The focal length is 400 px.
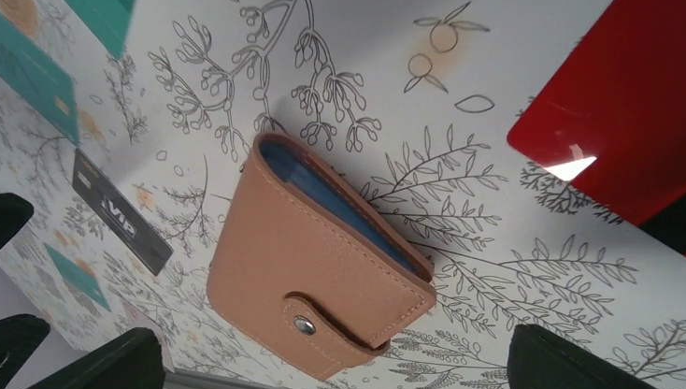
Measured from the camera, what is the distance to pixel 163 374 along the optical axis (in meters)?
0.098

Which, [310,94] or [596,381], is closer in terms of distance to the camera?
[596,381]

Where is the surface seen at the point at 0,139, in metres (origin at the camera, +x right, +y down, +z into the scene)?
(-0.263, -0.042, 0.298)

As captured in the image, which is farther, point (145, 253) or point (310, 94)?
point (145, 253)

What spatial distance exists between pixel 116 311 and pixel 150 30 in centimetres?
33.0

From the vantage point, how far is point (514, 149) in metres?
0.100

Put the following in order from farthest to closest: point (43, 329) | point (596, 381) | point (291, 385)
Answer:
point (291, 385) > point (43, 329) > point (596, 381)

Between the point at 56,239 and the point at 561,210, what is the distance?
0.415 metres

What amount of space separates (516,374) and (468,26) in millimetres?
83

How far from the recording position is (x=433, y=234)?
0.422 feet

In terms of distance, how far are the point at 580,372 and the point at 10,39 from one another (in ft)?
0.918

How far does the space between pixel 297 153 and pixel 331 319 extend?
63 mm

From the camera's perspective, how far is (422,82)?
10.4 centimetres

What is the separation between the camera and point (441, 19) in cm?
9.4

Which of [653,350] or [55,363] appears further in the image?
[55,363]

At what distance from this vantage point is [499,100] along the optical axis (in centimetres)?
9.7

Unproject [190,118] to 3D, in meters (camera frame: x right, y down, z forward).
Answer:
(-0.063, -0.031, 0.163)

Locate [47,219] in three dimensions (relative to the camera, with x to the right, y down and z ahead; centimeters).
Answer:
(-26.1, 2.2, 34.3)

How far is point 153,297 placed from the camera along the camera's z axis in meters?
0.301

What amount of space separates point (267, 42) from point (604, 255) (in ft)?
0.364

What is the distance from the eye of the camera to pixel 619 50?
8.0cm

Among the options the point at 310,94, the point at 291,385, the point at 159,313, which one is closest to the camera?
the point at 310,94

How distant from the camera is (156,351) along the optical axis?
92mm
